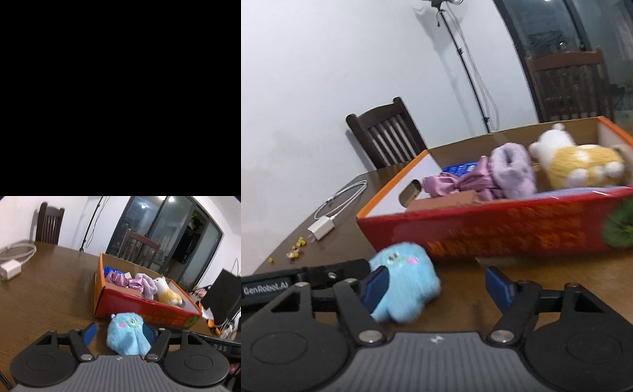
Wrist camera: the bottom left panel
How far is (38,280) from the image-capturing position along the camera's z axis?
225 millimetres

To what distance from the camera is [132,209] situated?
4.798 feet

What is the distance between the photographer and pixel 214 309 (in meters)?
0.518

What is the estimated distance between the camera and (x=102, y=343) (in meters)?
0.176

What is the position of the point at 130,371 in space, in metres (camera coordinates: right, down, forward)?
(0.006, 0.039, 0.049)

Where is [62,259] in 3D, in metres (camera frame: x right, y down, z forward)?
(-0.213, -0.139, 0.367)

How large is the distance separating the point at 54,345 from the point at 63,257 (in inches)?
15.90

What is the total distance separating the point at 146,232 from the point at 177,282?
1.390m

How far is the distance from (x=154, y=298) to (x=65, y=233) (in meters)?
1.336

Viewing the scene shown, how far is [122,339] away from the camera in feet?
0.527

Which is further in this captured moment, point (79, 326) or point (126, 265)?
point (126, 265)

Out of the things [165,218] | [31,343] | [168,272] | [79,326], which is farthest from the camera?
[168,272]

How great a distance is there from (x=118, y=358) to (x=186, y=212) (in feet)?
8.472

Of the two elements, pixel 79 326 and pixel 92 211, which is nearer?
pixel 79 326

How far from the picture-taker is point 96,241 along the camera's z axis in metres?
1.627

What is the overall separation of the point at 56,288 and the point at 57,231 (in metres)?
0.837

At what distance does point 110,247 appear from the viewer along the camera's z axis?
6.048 feet

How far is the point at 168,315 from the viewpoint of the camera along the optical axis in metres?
0.246

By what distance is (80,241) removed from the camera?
5.189 ft

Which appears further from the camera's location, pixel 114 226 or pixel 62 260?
pixel 114 226

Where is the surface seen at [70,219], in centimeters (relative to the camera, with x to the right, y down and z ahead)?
(-60.3, -93.2, 103.2)

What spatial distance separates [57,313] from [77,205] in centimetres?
145.8

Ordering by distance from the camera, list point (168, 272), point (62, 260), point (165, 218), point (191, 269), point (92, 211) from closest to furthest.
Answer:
point (62, 260), point (92, 211), point (165, 218), point (191, 269), point (168, 272)
